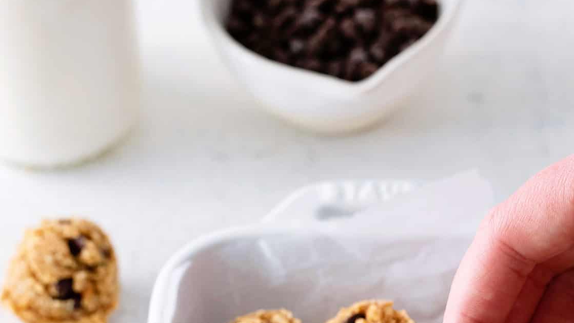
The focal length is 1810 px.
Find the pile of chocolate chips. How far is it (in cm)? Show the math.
Location: (331, 19)
Edges: (227, 19), (436, 17)
Span in pixels = sqrt((436 - 227)^2 + (19 - 17)^2) = 209 px
Real span ≈ 7.8 cm
Depth = focal length * real span / span in pixels = 1810 * 7.8 / 209 = 67.6 cm
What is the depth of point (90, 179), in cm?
66.8
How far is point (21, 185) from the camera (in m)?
0.66
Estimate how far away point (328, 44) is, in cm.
66.1
